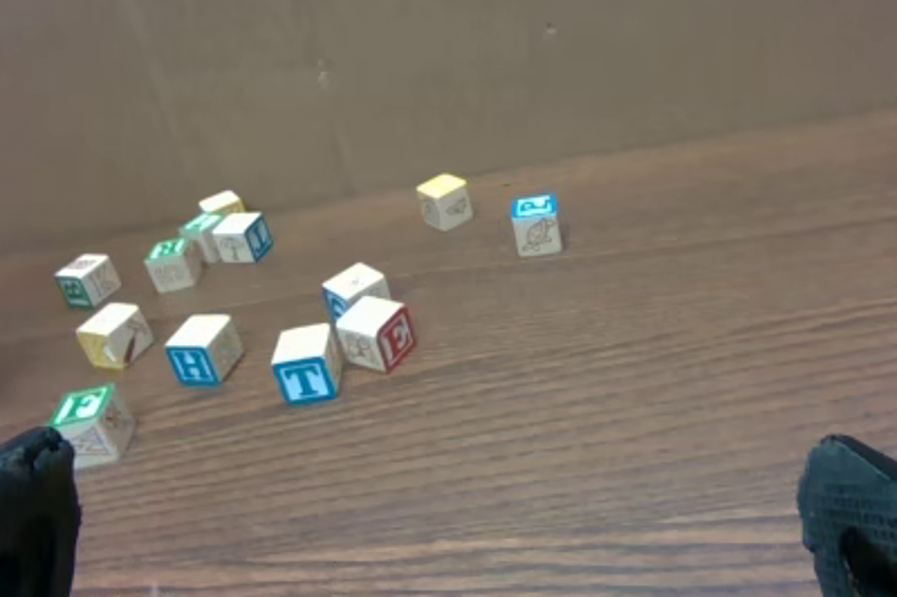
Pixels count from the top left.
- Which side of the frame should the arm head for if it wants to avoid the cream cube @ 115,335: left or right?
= right
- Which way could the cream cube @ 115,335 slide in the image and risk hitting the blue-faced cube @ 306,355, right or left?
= right
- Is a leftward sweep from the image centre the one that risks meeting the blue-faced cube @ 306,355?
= yes
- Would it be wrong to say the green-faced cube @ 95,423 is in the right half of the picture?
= yes
